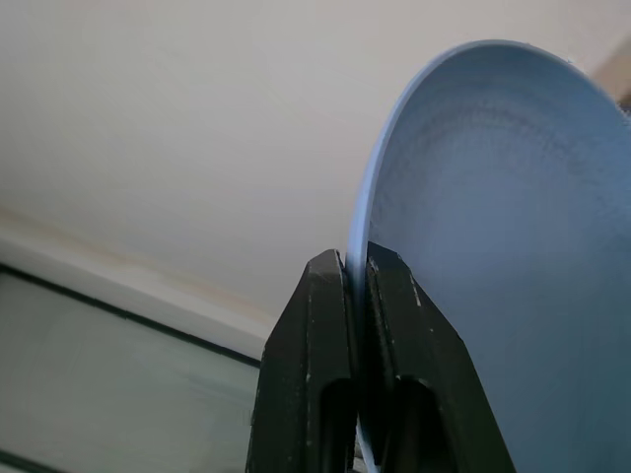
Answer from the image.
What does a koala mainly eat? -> A koala mainly eats eucalyptus leaves.
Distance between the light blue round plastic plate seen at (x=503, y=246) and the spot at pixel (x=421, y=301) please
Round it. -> 9 cm
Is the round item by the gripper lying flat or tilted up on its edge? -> It is tilted up on its edge.
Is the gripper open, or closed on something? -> Closed on something
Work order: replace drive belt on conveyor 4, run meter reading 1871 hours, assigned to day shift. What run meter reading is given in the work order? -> The run meter reading is 1871 hours.
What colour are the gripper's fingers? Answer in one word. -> Black
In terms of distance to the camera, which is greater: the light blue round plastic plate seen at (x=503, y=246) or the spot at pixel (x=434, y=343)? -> The light blue round plastic plate seen at (x=503, y=246)
